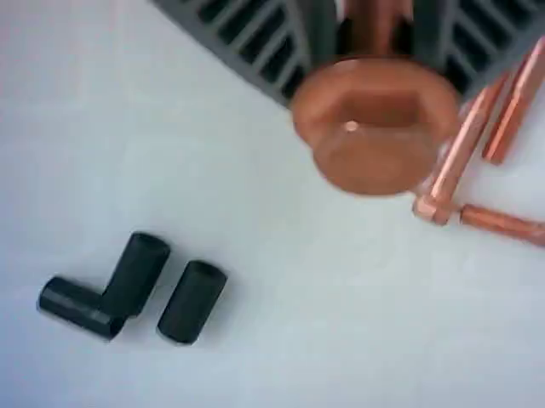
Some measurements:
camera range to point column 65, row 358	27.5 cm
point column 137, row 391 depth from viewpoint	27.5 cm
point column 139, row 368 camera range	27.8 cm
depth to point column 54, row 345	27.5 cm
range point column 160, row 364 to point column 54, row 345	7.6 cm
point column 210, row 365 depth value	28.1 cm
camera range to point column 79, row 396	27.2 cm
